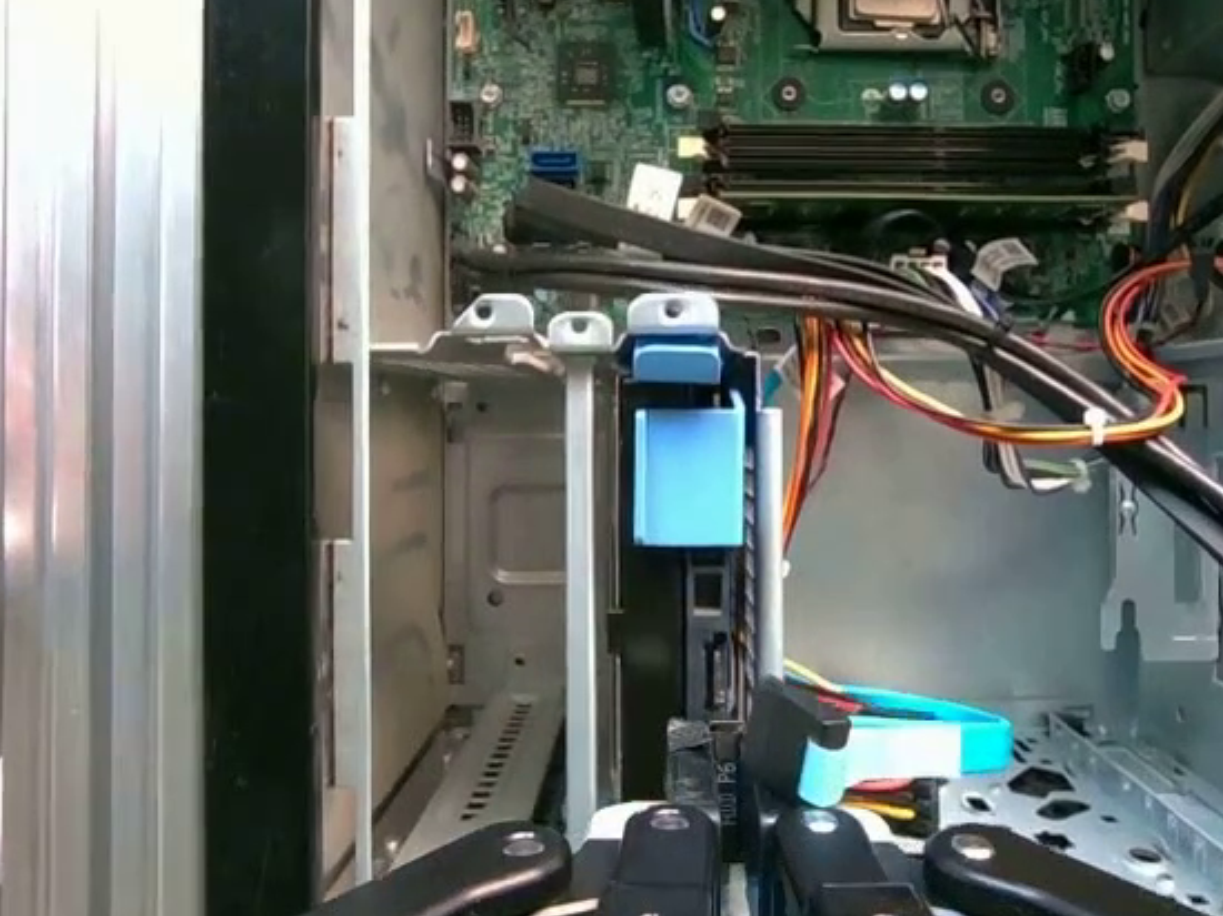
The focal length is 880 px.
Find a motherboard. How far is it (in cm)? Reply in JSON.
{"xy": [846, 45], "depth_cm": 30.6}
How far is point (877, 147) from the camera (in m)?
0.303
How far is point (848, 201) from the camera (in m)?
0.276
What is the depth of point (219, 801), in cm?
14.9
